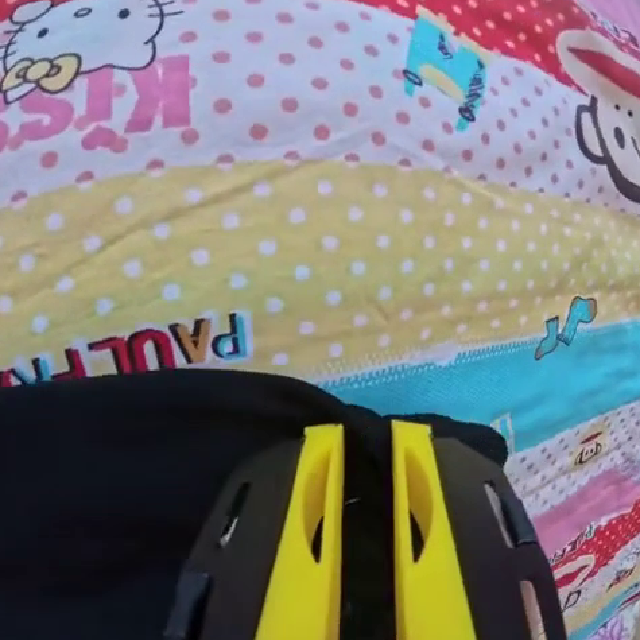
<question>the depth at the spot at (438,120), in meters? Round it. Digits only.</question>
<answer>0.19</answer>
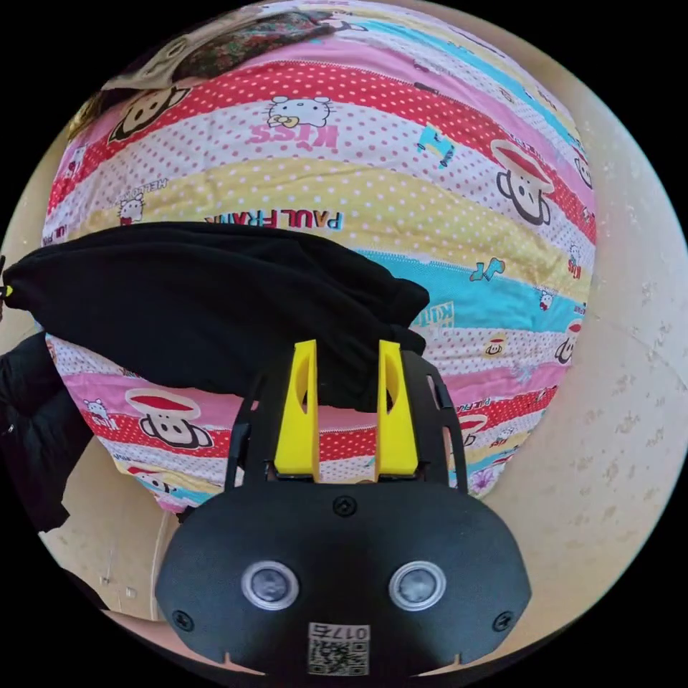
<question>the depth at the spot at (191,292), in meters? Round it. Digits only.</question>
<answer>0.19</answer>
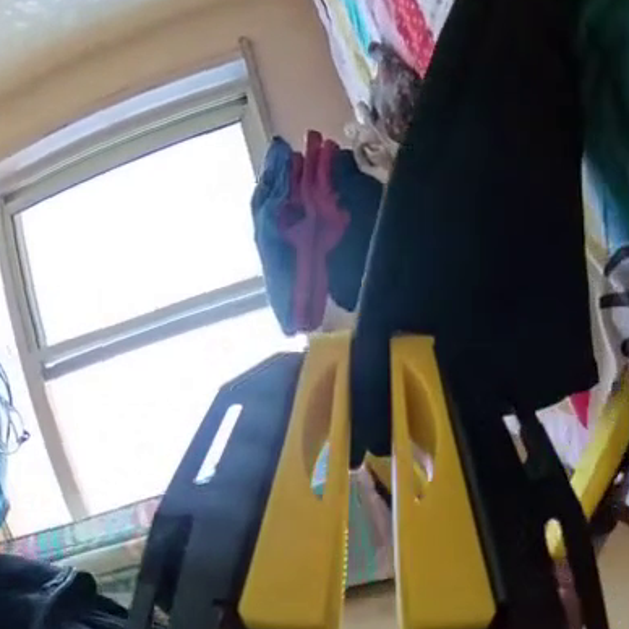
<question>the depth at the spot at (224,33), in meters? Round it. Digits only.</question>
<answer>1.50</answer>
